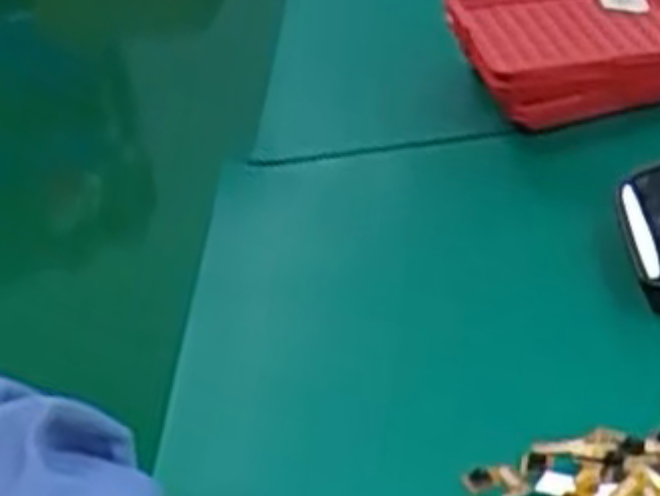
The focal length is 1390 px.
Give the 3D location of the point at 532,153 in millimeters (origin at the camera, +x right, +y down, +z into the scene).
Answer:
(80, -37, 547)

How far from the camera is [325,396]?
0.467 metres

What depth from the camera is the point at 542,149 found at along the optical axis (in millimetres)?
548

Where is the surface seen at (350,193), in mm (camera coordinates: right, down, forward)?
(9, -22, 581)

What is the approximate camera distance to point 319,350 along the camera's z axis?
19.32 inches

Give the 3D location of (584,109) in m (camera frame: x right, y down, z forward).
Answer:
(0.102, -0.056, 0.554)

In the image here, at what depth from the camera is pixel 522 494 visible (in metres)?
0.376

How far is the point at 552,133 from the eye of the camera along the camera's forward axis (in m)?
0.554

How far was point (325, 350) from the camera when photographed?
48.8cm

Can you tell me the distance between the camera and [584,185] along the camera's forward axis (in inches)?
20.31

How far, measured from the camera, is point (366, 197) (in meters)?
0.578

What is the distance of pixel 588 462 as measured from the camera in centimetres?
37.9
